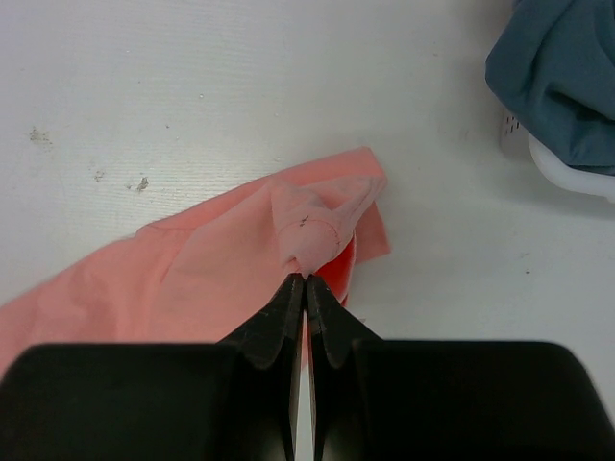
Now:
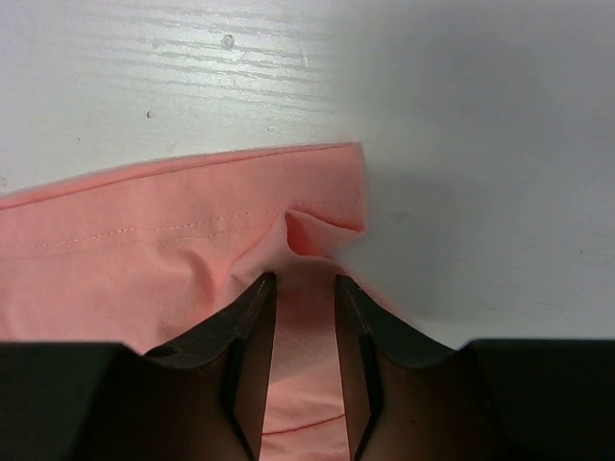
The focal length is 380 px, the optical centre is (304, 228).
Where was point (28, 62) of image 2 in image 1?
[116, 111]
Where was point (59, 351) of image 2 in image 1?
on the gripper
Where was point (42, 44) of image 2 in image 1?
[123, 104]
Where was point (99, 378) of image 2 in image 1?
on the gripper
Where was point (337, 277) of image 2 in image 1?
on the gripper
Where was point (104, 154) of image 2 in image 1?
[146, 147]
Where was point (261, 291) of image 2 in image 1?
on the gripper
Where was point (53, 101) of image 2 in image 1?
[125, 126]
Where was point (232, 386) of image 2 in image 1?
on the gripper
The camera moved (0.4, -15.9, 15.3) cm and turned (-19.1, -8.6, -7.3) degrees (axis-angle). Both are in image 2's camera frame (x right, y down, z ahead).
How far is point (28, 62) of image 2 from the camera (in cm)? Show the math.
Match in image 1: (116, 111)
Lens distortion: small
Without the rotation = (116, 111) rotated by (19.1, 8.6, 7.3) degrees = (182, -60)
Parallax in x = 182 - 28 = 154 px
Pixels from centre = 182 - 304 = -122 px
Depth = (focal length * move right - pixels from centre * move ahead) / parallax = (380 * 0.4 - (-122) * 15.3) / 154 = (152 - (-1866.6)) / 154 = 2018.6 / 154 = 13.1 cm
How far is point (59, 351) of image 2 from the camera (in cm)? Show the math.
Match in image 1: it moves with the camera, so can't triangulate
Depth by eye ≈ 3.3 cm
